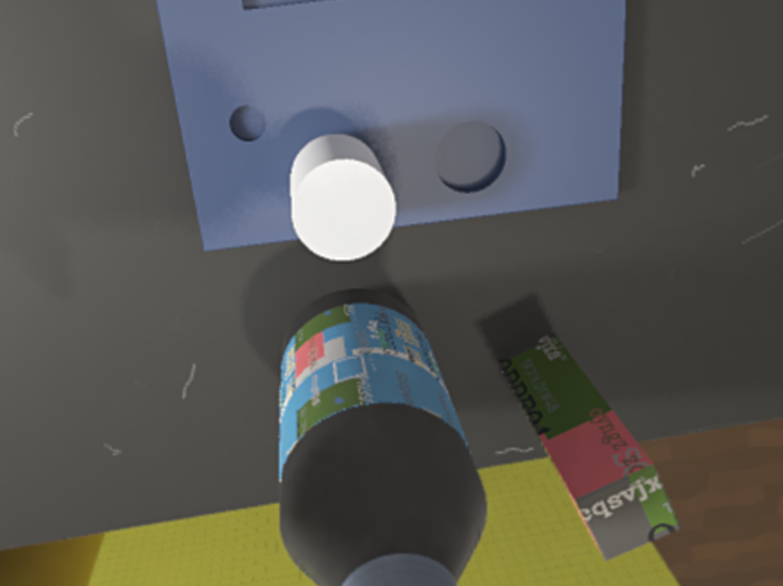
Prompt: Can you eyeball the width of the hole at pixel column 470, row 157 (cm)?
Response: 2.6

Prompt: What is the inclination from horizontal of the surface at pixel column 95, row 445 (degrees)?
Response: 0

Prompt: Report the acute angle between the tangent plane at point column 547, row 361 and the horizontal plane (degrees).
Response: 90

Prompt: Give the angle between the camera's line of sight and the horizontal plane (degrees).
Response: 66

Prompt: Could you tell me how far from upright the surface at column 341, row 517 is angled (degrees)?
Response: 30

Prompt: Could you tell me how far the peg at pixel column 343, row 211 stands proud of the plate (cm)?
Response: 4.0

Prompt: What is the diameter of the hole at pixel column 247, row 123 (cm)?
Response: 1.2

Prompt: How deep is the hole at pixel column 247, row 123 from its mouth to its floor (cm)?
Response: 0.4

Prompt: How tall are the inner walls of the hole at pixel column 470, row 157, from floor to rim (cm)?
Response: 0.7

